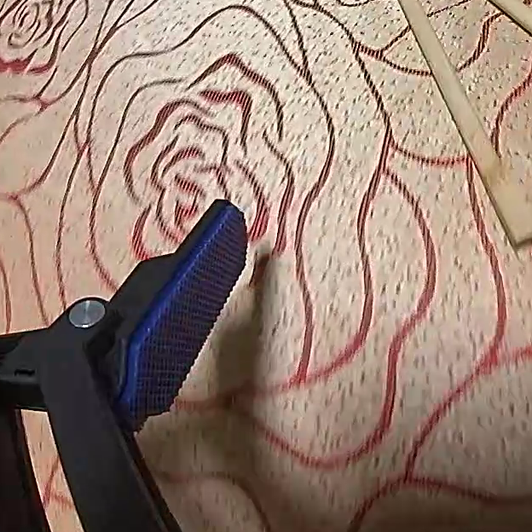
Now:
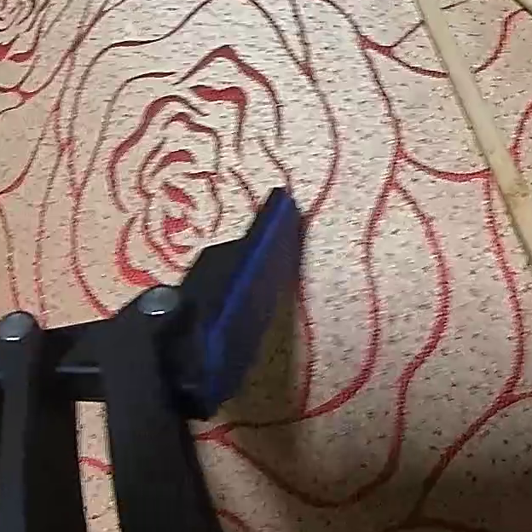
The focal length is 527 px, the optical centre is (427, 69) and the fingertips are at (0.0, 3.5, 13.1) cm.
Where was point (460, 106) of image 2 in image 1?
[444, 100]
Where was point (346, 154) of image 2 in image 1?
[340, 146]
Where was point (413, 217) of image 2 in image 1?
[401, 199]
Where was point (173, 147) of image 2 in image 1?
[184, 145]
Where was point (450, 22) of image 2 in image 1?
[435, 27]
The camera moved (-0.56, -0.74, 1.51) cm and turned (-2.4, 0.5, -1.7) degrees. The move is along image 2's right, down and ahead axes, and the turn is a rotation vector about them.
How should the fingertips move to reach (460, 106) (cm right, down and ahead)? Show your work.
Same point in image 1: (444, 100)
Lens distortion: small
Without the rotation = (444, 100) rotated by (2.4, -0.5, 1.7) degrees = (439, 78)
Parallax in y = 78 - 106 = -28 px
Pixels from centre = 78 - 69 = 9 px
Depth = (focal length * move down - pixels from centre * move ahead) / parallax = (527 * (-0.74) - 9 * 1.51) / (-28) = (-389.98 - 13.59) / (-28) = -403.57 / (-28) = 14.4 cm
Right of the camera = (x - centre x) * depth / focal length = (460 - 427) * 14.4 / 527 = 0.9 cm
Down from the camera = (y - centre y) * depth / focal length = (106 - 69) * 14.4 / 527 = 1.0 cm
From the fingertips = (right, down, depth) - fingertips = (0.9, 1.0, 14.4) - (0.0, 3.5, 13.1) = (0.9, -2.5, 1.3) cm
Between the fingers? no
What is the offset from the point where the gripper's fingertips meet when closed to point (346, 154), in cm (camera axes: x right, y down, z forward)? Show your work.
Same point in image 1: (340, 146)
Lens distortion: small
Without the rotation = (340, 146) rotated by (2.4, -0.5, 1.7) degrees = (334, 121)
Parallax in y = 121 - 154 = -33 px
Pixels from centre = 121 - 69 = 52 px
Depth = (focal length * move down - pixels from centre * move ahead) / parallax = (527 * (-0.74) - 52 * 1.51) / (-33) = (-389.98 - 78.52) / (-33) = -468.5 / (-33) = 14.2 cm
Right of the camera = (x - centre x) * depth / focal length = (346 - 427) * 14.2 / 527 = -2.2 cm
Down from the camera = (y - centre y) * depth / focal length = (154 - 69) * 14.2 / 527 = 2.3 cm
From the fingertips = (right, down, depth) - fingertips = (-2.2, 2.3, 14.2) - (0.0, 3.5, 13.1) = (-2.2, -1.2, 1.1) cm
Between the fingers? maybe
